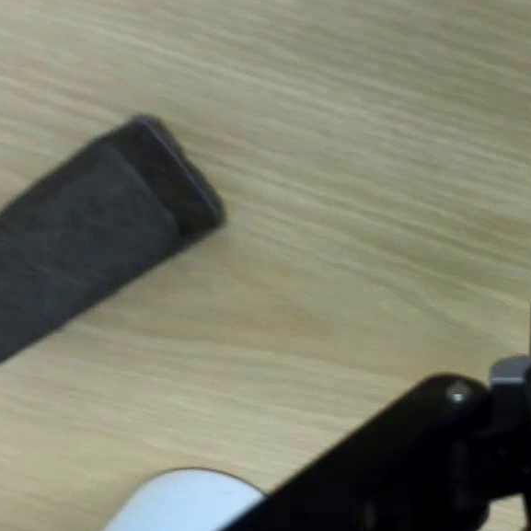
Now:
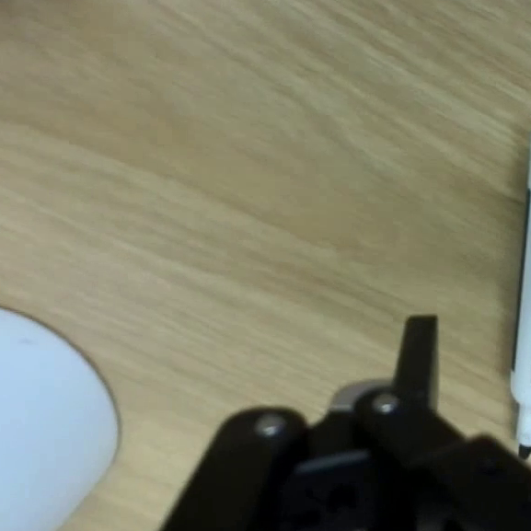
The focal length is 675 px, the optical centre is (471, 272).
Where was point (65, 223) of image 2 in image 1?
[239, 401]
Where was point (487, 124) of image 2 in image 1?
[529, 274]
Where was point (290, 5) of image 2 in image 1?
[370, 224]
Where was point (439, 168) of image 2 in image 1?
[501, 311]
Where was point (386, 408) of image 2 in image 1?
on the gripper
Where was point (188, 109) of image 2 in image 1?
[312, 306]
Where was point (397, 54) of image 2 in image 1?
[452, 240]
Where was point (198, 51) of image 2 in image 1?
[312, 267]
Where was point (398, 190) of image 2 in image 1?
[474, 333]
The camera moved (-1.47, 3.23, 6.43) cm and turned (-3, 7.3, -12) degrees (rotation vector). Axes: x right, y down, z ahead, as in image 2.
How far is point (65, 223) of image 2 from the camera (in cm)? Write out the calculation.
In image 1: (239, 401)
Lens distortion: small
With the camera's turn undone = (239, 401) rotated by (3, -7.3, 12) degrees = (121, 308)
Disparity in y = 308 − 223 = 85 px
Pixels from centre = 308 − 272 = 36 px
Depth = (focal length × move down − pixels from centre × move ahead) ÷ disparity = (675 × 3.23 − 36 × 6.43) ÷ 85 = (2180.25 − 231.48) ÷ 85 = 1948.77 ÷ 85 = 22.9 cm
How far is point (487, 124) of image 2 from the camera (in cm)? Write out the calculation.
In image 1: (529, 274)
Lens distortion: small
With the camera's turn undone = (529, 274) rotated by (3, -7.3, 12) degrees = (445, 242)
Disparity in y = 242 − 124 = 118 px
Pixels from centre = 242 − 272 = -30 px
Depth = (focal length × move down − pixels from centre × move ahead) ÷ disparity = (675 × 3.23 − (-30) × 6.43) ÷ 118 = (2180.25 − (-192.9)) ÷ 118 = 2373.15 ÷ 118 = 20.1 cm
